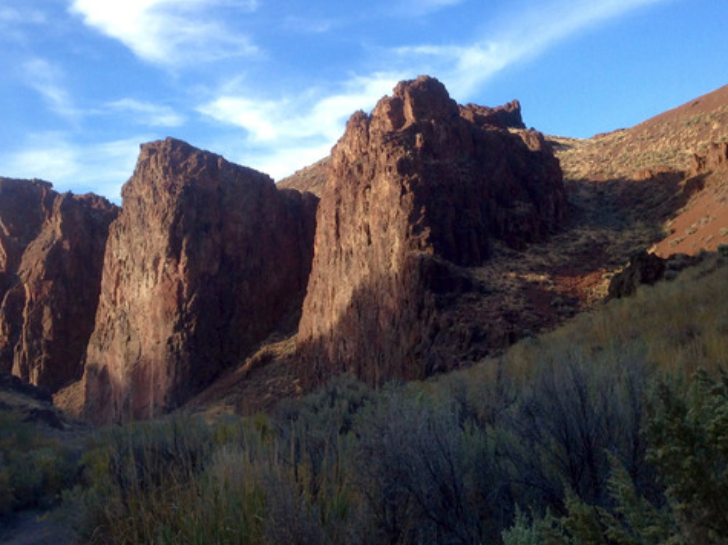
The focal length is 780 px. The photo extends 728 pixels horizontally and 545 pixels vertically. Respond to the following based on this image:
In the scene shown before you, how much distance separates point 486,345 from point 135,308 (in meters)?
30.4

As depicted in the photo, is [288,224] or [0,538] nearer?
[0,538]

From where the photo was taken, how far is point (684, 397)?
323 cm

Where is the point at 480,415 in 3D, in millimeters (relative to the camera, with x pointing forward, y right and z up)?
(7591, 1105, -1351)

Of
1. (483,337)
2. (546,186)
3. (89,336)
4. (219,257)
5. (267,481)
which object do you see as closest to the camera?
(267,481)

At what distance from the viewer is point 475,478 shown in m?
5.35

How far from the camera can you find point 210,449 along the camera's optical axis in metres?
8.93

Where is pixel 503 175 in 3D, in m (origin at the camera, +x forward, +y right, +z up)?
(40.36, 7.26, 5.10)

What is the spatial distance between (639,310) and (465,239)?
19689mm

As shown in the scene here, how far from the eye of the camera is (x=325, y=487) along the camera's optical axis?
582cm

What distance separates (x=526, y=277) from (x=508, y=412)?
2860cm

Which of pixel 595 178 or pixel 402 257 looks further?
pixel 595 178

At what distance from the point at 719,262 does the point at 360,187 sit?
22.3 meters

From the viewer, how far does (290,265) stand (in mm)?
52230

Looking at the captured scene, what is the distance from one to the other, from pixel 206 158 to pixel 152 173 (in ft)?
12.5

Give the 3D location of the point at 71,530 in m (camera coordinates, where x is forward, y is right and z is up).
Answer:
(9.80, -3.60, -3.15)

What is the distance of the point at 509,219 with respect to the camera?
39.1 metres

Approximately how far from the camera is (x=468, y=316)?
103ft

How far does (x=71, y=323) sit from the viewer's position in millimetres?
63118

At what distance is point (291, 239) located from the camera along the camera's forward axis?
5310 centimetres

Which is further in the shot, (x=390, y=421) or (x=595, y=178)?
(x=595, y=178)

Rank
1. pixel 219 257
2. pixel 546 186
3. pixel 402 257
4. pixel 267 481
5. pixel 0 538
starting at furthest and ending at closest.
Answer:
1. pixel 219 257
2. pixel 546 186
3. pixel 402 257
4. pixel 0 538
5. pixel 267 481

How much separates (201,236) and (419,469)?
151 ft
